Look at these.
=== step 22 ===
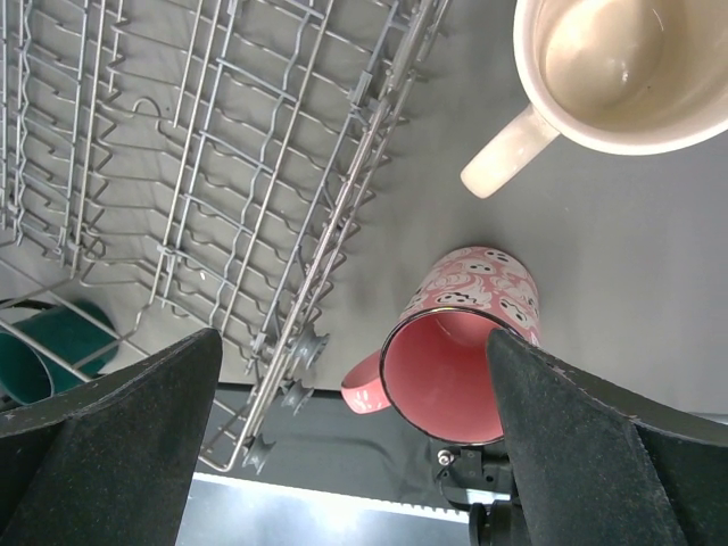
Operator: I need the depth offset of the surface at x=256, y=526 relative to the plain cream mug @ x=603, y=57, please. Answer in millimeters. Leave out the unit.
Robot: 262
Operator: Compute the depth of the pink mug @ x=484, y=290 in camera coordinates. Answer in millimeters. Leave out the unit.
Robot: 245
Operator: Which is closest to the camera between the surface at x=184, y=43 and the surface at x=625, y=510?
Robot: surface at x=625, y=510
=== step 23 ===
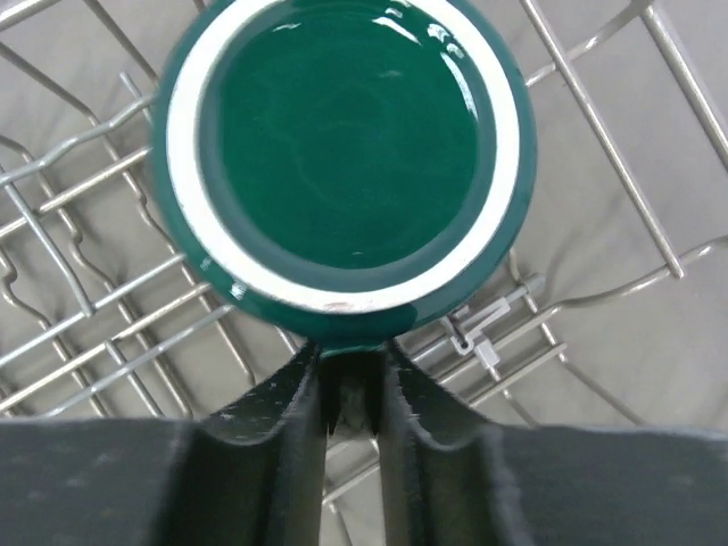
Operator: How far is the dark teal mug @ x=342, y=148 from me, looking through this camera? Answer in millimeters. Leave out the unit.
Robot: 96
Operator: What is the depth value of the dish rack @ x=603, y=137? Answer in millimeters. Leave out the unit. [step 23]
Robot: 199
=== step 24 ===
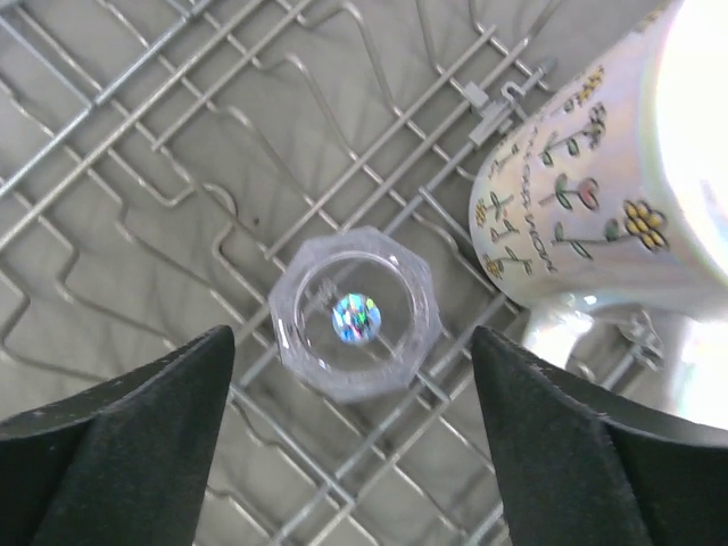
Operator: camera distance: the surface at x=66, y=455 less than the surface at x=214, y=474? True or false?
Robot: True
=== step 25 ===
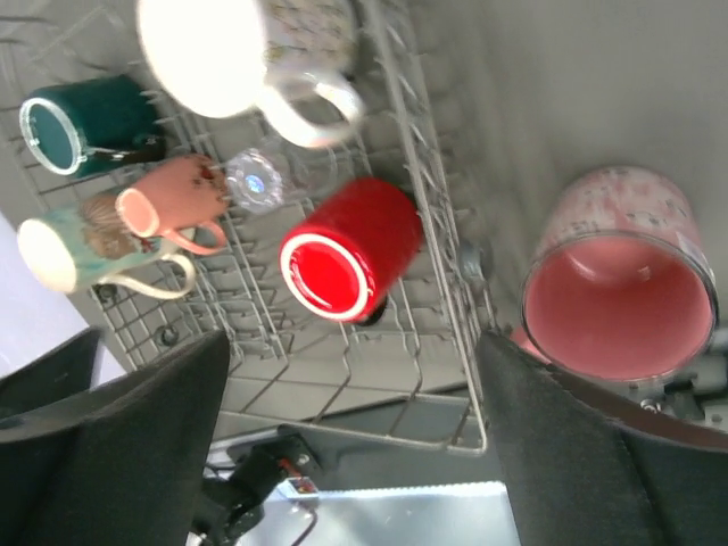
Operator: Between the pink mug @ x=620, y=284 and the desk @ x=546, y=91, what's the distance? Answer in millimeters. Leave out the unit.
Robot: 143
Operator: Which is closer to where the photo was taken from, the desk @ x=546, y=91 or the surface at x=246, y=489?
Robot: desk @ x=546, y=91
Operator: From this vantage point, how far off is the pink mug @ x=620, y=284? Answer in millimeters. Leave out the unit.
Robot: 312
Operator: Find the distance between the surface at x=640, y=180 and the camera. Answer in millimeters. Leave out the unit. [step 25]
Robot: 261
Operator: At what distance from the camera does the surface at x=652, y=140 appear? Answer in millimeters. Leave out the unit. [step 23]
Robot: 201
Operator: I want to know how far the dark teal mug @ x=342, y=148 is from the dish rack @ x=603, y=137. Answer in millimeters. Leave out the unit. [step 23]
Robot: 156
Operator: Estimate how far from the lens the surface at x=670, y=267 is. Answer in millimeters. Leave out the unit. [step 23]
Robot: 200
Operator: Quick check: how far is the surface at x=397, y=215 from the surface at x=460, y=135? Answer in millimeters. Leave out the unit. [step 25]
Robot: 74
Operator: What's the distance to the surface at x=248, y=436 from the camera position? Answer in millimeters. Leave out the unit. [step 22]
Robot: 354
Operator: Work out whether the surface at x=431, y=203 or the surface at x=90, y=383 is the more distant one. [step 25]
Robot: surface at x=90, y=383
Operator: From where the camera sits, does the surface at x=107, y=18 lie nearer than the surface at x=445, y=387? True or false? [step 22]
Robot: False
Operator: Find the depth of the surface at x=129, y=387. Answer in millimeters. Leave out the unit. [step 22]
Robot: 92
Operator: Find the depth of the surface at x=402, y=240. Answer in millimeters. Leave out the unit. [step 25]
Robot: 338
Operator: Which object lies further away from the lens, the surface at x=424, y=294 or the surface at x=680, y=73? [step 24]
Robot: surface at x=424, y=294
